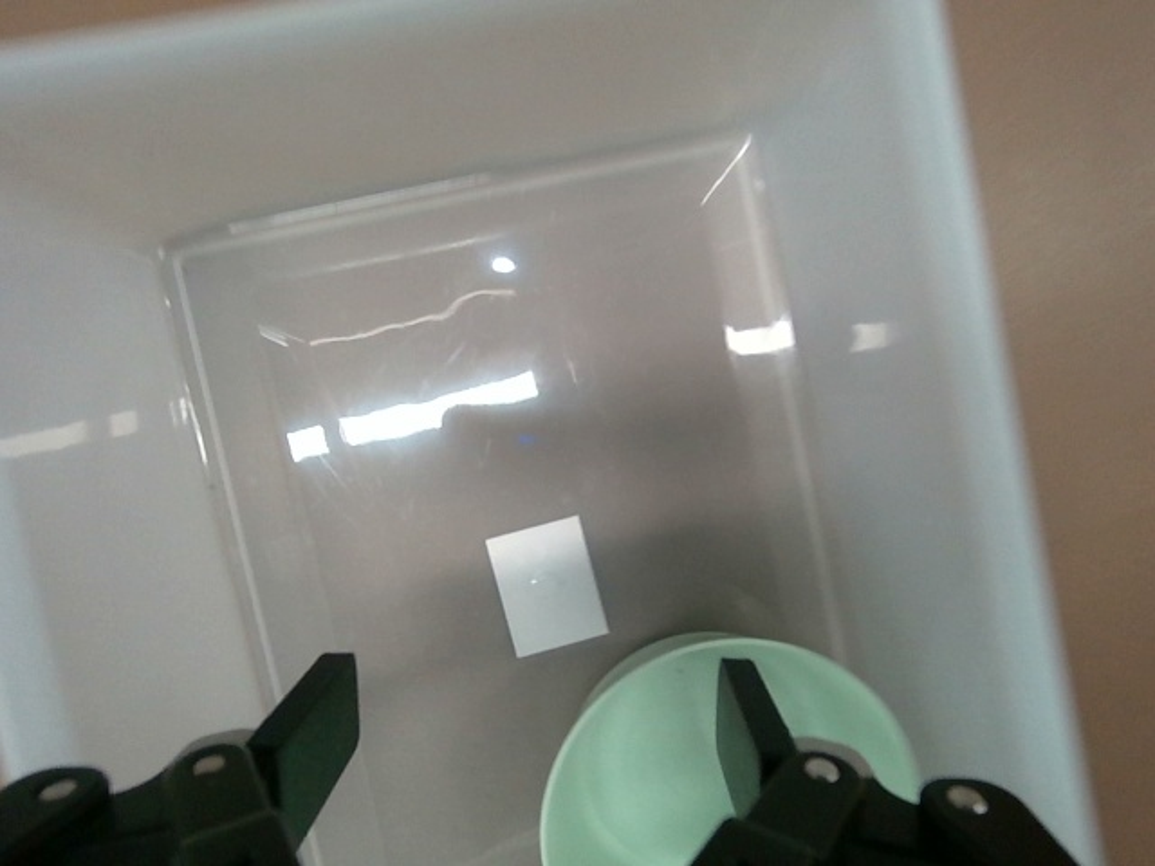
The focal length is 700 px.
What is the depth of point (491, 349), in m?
0.26
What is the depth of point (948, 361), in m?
0.18
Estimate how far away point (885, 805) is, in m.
0.11
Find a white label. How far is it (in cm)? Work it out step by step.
Pixel: (551, 581)
Opposite edges: (531, 527), (563, 645)
Size in pixels = √((563 − 531)² + (645 − 527)²) = 122 px
Real size ≈ 4.6 cm
Distance from the camera = focal length × real size ÷ size in pixels = 700 × 4.6 ÷ 122 = 26.4 cm
